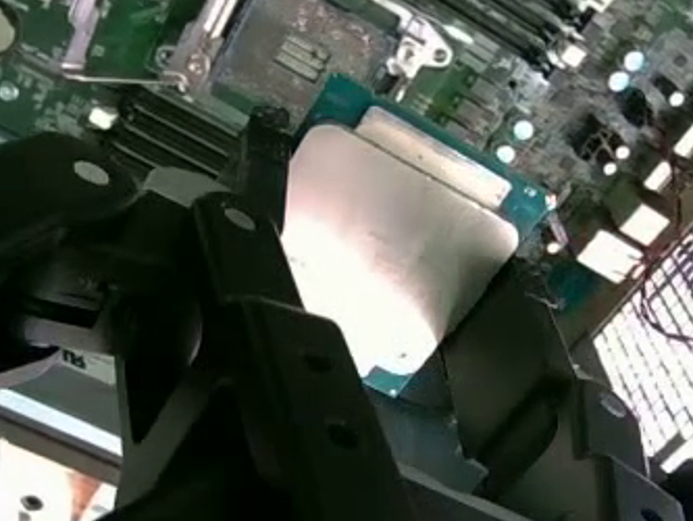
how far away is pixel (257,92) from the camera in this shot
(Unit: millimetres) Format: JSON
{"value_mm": 338}
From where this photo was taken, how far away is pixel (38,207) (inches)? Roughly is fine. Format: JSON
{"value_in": 4}
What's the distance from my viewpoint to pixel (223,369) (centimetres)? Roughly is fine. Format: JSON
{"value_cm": 9}
